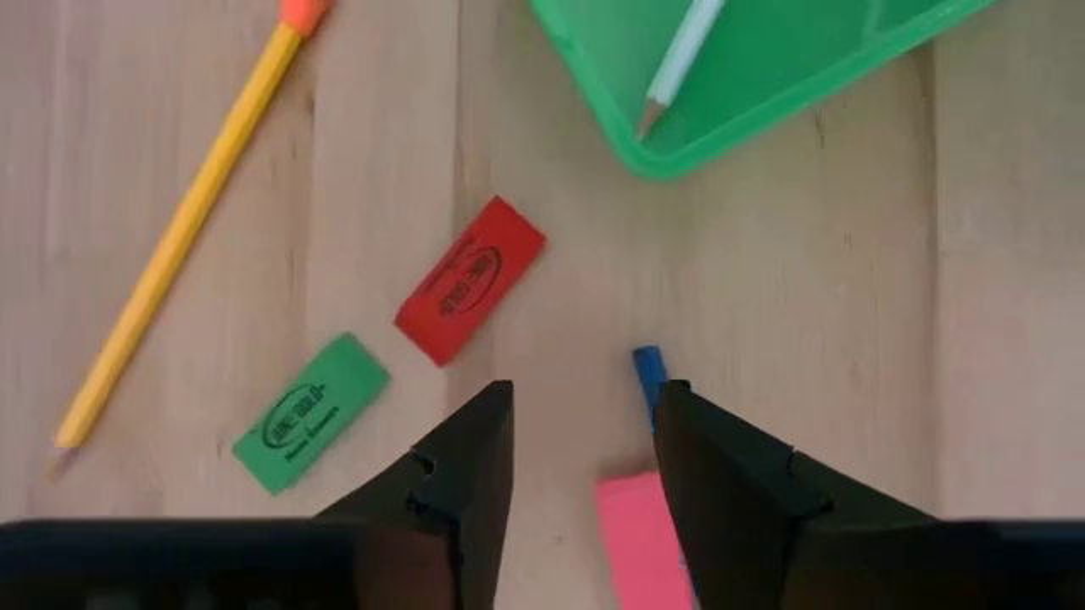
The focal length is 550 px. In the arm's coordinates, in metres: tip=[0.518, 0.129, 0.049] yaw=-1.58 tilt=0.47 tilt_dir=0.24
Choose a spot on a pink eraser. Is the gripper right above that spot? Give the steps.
Pink eraser: at (645, 546)
Spot straight below the gripper: (596, 390)
Gap right in the picture ~ 0.013 m
Gap up in the picture ~ -0.044 m
Picture right, in the arm's axes = (cos(yaw), sin(yaw)) = (cos(-1.58), sin(-1.58)) = (-0.009, -1.000)
Picture up, in the arm's axes = (-sin(yaw), cos(yaw)) = (1.000, -0.009)
Move = gap right * picture right + gap up * picture up = 0.013 * (-0.009, -1.000) + (-0.044) * (1.000, -0.009) = (-0.044, -0.013) m
New position = tip + move = (0.518, 0.129) + (-0.044, -0.013) = (0.474, 0.116) m
Length of the move = sqrt((-0.044)**2 + (-0.013)**2) = 0.046 m
Lined up (within 0.02 m)? 0.046 >= 0.02, so no
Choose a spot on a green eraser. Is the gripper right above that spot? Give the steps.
Green eraser: at (312, 412)
Spot straight below the gripper: (596, 390)
Gap right in the picture ~ -0.083 m
Gap up in the picture ~ -0.007 m
Picture right, in the arm's axes = (cos(yaw), sin(yaw)) = (cos(-1.58), sin(-1.58)) = (-0.009, -1.000)
Picture up, in the arm's axes = (-sin(yaw), cos(yaw)) = (1.000, -0.009)
Move = gap right * picture right + gap up * picture up = -0.083 * (-0.009, -1.000) + (-0.007) * (1.000, -0.009) = (-0.006, 0.083) m
New position = tip + move = (0.518, 0.129) + (-0.006, 0.083) = (0.512, 0.212) m
Length of the move = sqrt((-0.006)**2 + 0.083**2) = 0.083 m
Lined up (within 0.02 m)? 0.083 >= 0.02, so no
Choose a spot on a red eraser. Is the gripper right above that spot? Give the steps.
Red eraser: at (470, 278)
Spot straight below the gripper: (596, 390)
Gap right in the picture ~ -0.035 m
Gap up in the picture ~ 0.032 m
Picture right, in the arm's axes = (cos(yaw), sin(yaw)) = (cos(-1.58), sin(-1.58)) = (-0.009, -1.000)
Picture up, in the arm's axes = (-sin(yaw), cos(yaw)) = (1.000, -0.009)
Move = gap right * picture right + gap up * picture up = -0.035 * (-0.009, -1.000) + 0.032 * (1.000, -0.009) = (0.032, 0.035) m
New position = tip + move = (0.518, 0.129) + (0.032, 0.035) = (0.550, 0.164) m
Length of the move = sqrt(0.032**2 + 0.035**2) = 0.047 m
Lined up (within 0.02 m)? 0.047 >= 0.02, so no
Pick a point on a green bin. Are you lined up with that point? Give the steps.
Green bin: at (745, 68)
Spot straight below the gripper: (596, 390)
Gap right in the picture ~ 0.043 m
Gap up in the picture ~ 0.092 m
Picture right, in the arm's axes = (cos(yaw), sin(yaw)) = (cos(-1.58), sin(-1.58)) = (-0.009, -1.000)
Picture up, in the arm's axes = (-sin(yaw), cos(yaw)) = (1.000, -0.009)
Move = gap right * picture right + gap up * picture up = 0.043 * (-0.009, -1.000) + 0.092 * (1.000, -0.009) = (0.092, -0.044) m
New position = tip + move = (0.518, 0.129) + (0.092, -0.044) = (0.610, 0.085) m
Length of the move = sqrt(0.092**2 + (-0.044)**2) = 0.102 m
Lined up (within 0.02 m)? 0.102 >= 0.02, so no
